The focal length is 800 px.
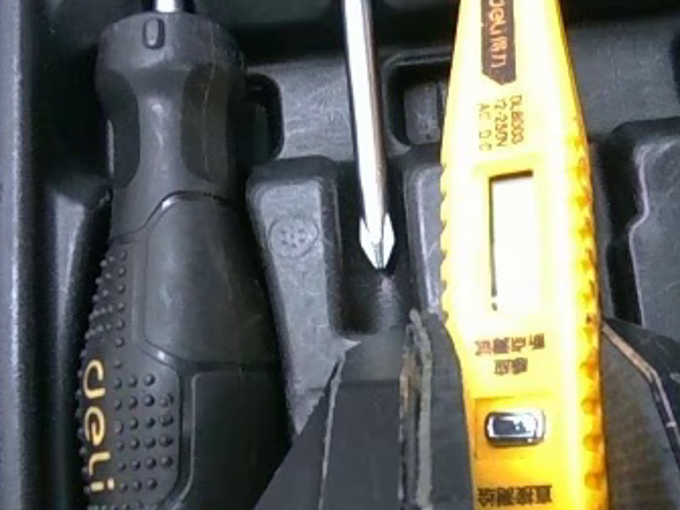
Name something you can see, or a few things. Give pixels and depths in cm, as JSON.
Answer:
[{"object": "yellow tester", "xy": [498, 214], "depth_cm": 9.4}, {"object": "black screwdriver", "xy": [169, 417], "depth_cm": 9.8}]

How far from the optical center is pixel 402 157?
0.374ft

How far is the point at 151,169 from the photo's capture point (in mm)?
111

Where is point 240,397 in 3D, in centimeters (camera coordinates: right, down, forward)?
(-1.2, 1.8, 10.2)

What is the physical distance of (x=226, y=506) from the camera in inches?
3.81

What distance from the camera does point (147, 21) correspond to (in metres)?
0.116

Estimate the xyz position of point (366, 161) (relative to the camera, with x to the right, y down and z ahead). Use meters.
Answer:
(0.004, -0.013, 0.112)

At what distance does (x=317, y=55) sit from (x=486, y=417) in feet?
0.210

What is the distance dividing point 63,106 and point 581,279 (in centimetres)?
7.7

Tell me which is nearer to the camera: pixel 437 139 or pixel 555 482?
pixel 555 482

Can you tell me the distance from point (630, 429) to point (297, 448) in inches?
1.28

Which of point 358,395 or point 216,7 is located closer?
point 358,395

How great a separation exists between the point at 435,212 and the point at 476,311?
0.019m

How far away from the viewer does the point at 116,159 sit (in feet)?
0.378

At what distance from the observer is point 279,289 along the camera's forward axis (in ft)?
0.354

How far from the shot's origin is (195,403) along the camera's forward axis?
9.9cm

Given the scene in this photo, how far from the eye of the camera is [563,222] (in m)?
0.091
